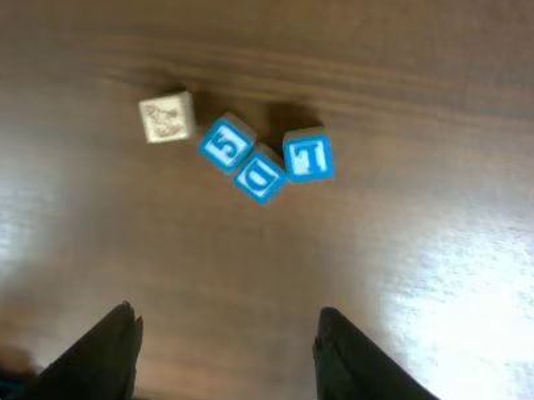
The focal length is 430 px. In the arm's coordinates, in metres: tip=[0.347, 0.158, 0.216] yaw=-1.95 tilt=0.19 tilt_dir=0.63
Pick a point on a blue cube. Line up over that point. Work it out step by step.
Blue cube: at (308, 151)
Going straight down, the gripper lands at: (277, 119)
Error right in the picture ≈ 0.023 m
Error up in the picture ≈ -0.014 m
Picture right, in the arm's axes = (cos(yaw), sin(yaw)) = (cos(-1.95), sin(-1.95)) = (-0.370, -0.929)
Picture up, in the arm's axes = (-sin(yaw), cos(yaw)) = (0.929, -0.370)
Move = error right × picture right + error up × picture up = 0.023 × (-0.370, -0.929) + (-0.014) × (0.929, -0.370) = (-0.022, -0.016) m
Target = tip + move = (0.347, 0.158) + (-0.022, -0.016) = (0.325, 0.142) m
Length of the move = √((-0.022)² + (-0.016)²) = 0.027 m
Lined up to begin with (within 0.02 m)? 0.027 ≥ 0.02, so no
